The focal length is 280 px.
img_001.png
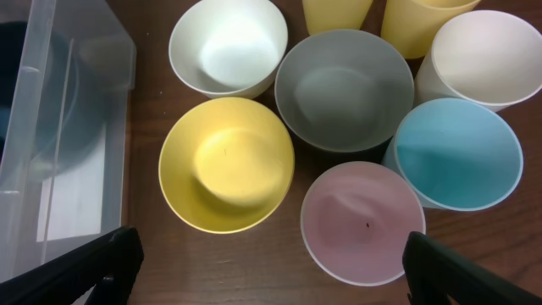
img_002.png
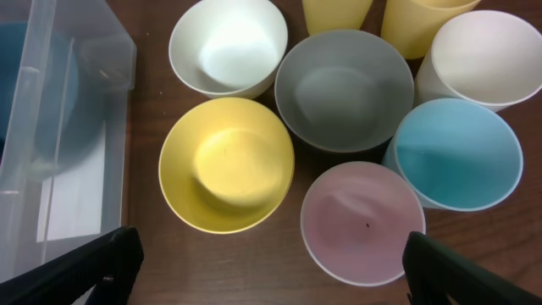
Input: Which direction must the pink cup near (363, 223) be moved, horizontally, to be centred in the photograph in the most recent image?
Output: Left
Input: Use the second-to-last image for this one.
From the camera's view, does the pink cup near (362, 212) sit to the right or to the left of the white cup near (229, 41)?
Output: Right
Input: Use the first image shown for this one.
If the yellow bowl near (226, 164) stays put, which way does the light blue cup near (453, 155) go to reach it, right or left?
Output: Left
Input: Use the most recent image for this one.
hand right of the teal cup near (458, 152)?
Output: Nope
